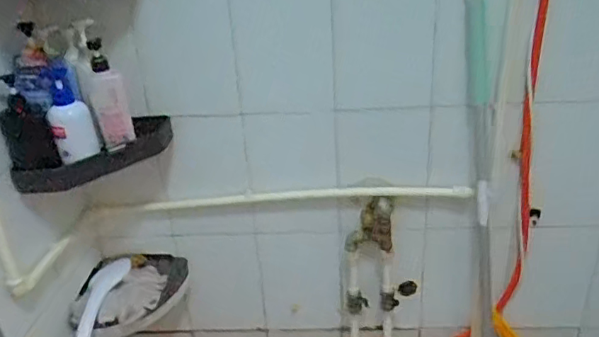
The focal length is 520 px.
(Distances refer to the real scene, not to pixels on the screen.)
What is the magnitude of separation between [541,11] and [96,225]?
1.05m

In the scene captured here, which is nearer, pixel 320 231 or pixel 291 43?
pixel 291 43

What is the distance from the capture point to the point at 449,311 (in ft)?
4.23

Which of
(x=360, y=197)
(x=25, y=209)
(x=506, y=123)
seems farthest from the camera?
(x=506, y=123)

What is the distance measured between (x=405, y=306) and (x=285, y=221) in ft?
1.22

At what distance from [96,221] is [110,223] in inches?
1.21

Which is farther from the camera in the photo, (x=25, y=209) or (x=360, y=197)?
(x=360, y=197)

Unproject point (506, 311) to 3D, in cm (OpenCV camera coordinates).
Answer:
(51.7, 35.8, 130.6)

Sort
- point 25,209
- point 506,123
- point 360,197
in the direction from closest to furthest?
point 25,209
point 360,197
point 506,123

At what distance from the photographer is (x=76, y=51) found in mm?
959

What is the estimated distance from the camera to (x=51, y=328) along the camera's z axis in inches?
40.72

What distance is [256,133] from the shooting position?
46.83 inches

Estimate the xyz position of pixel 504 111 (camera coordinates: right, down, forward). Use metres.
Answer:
(0.483, -0.134, 1.233)

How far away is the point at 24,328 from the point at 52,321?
112mm

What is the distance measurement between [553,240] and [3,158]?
1.18 m

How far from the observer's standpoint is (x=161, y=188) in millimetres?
1178

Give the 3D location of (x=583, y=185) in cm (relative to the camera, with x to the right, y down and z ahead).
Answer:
(67.0, 3.9, 123.4)

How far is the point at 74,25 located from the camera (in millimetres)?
934

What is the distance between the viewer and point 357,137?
1.22 meters

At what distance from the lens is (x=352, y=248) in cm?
117.0

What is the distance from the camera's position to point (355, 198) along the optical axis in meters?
1.15

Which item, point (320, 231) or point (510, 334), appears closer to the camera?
point (320, 231)

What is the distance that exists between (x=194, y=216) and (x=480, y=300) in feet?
2.37
